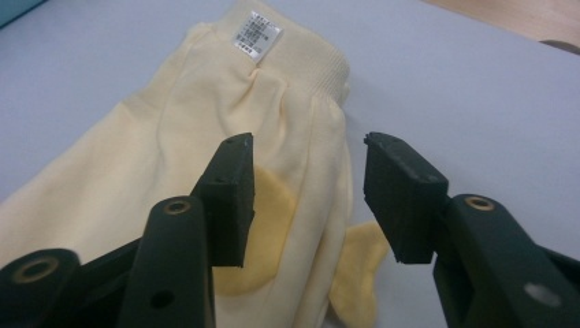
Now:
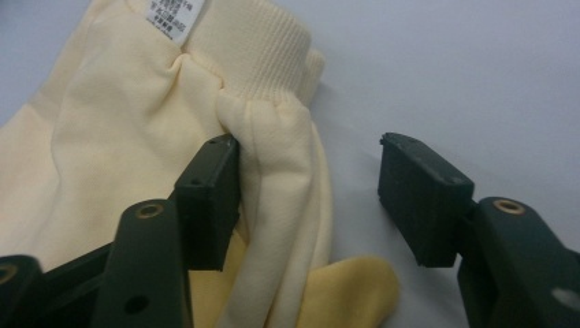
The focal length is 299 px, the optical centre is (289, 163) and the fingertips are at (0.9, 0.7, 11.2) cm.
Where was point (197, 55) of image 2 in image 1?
[270, 69]
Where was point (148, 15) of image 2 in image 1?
[234, 43]
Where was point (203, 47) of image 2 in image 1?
[274, 64]
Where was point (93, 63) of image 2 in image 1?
[191, 74]
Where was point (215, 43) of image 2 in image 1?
[284, 61]
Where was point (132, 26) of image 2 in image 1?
[221, 49]
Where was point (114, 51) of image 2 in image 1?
[206, 66]
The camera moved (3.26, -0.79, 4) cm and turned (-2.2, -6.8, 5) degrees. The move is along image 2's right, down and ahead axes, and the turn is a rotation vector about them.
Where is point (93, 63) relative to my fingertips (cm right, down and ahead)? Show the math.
In image 1: (191, 74)
Lens distortion: small
Without the rotation = (191, 74) rotated by (2.2, 6.8, -5) degrees = (220, 72)
Parallax in x = 220 - 93 = 127 px
Pixels from centre = 220 - 289 = -69 px
Depth = (focal length × move right - pixels from centre × move ahead) / parallax = (299 × 3.26 - (-69) × 4) / 127 = (974.74 - (-276)) / 127 = 1250.74 / 127 = 9.8 cm
Right of the camera = (x - centre x) × depth / focal length = (93 - 289) × 9.8 / 299 = -6.4 cm
Down from the camera = (y - centre y) × depth / focal length = (63 - 163) × 9.8 / 299 = -3.3 cm
From the fingertips = (right, down, depth) - fingertips = (-6.4, -3.3, 9.8) - (0.9, 0.7, 11.2) = (-7.3, -4.0, -1.4) cm
Between the fingers? no
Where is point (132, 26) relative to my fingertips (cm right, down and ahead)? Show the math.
In image 1: (221, 49)
Lens distortion: small
Without the rotation = (221, 49) rotated by (2.2, 6.8, -5) degrees = (247, 43)
Parallax in x = 247 - 132 = 115 px
Pixels from centre = 247 - 289 = -42 px
Depth = (focal length × move right - pixels from centre × move ahead) / parallax = (299 × 3.26 - (-42) × 4) / 115 = (974.74 - (-168)) / 115 = 1142.74 / 115 = 9.9 cm
Right of the camera = (x - centre x) × depth / focal length = (132 - 289) × 9.9 / 299 = -5.2 cm
Down from the camera = (y - centre y) × depth / focal length = (26 - 163) × 9.9 / 299 = -4.5 cm
From the fingertips = (right, down, depth) - fingertips = (-5.2, -4.5, 9.9) - (0.9, 0.7, 11.2) = (-6.1, -5.2, -1.3) cm
Between the fingers? no
